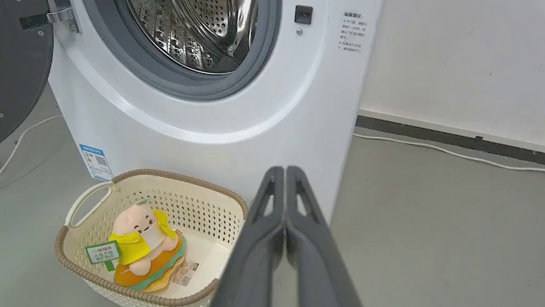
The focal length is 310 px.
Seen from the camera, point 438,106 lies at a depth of 0.933 m.
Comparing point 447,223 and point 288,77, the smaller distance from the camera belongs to point 288,77.
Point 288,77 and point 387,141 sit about 0.652 m from each other.
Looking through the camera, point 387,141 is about 1.007 m away.
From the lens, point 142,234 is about 0.542 m away.
